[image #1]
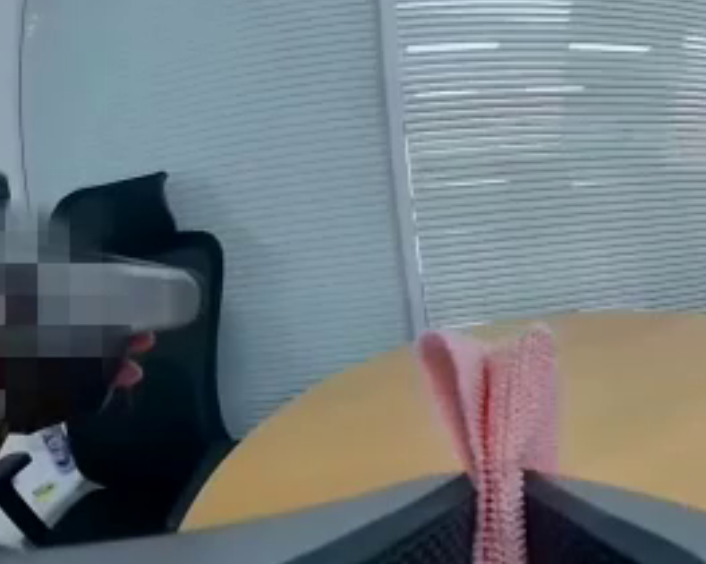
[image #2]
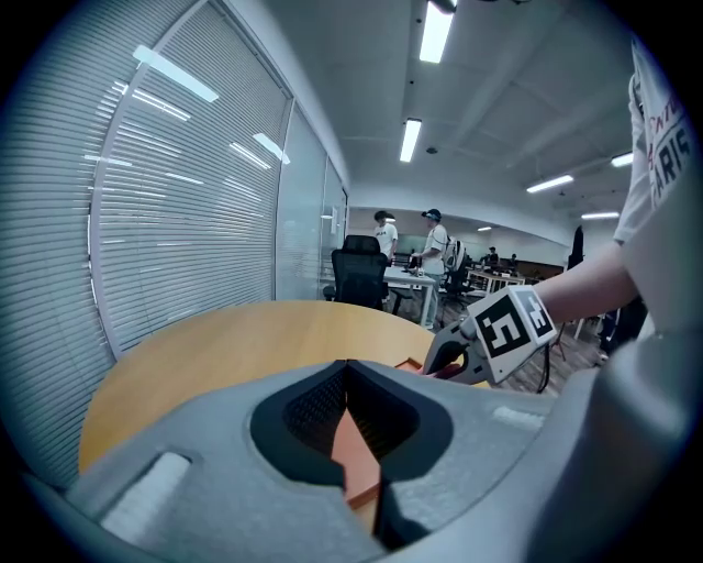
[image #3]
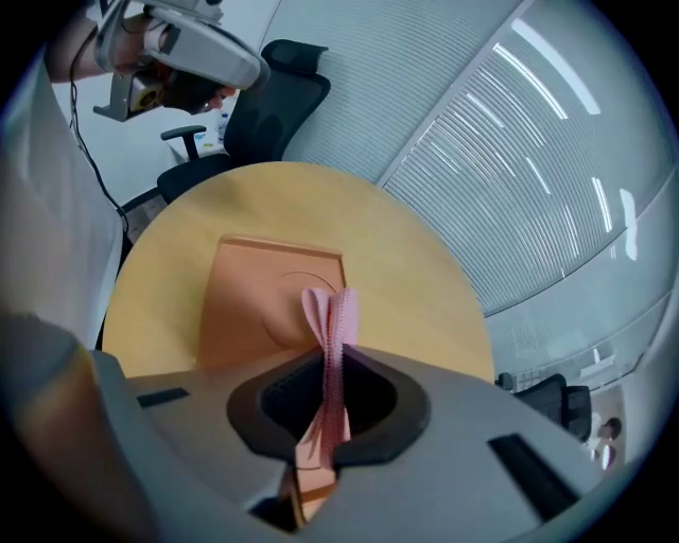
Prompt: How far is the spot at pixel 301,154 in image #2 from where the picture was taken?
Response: 57.1 inches

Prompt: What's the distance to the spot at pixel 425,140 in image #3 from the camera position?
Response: 21.4 inches

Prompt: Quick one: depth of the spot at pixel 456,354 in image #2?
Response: 9.6 inches

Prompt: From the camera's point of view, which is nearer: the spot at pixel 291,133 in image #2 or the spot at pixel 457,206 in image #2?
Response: The spot at pixel 291,133 in image #2

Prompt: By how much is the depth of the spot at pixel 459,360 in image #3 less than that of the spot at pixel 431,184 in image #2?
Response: 139.2 inches

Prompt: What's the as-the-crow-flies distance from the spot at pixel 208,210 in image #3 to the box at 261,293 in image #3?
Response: 8.8 inches

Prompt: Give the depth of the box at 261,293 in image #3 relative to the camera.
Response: 5.7 inches

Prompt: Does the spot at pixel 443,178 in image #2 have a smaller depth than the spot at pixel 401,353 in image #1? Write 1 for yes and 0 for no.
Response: 0

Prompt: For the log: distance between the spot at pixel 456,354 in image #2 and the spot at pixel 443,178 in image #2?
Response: 199.8 inches

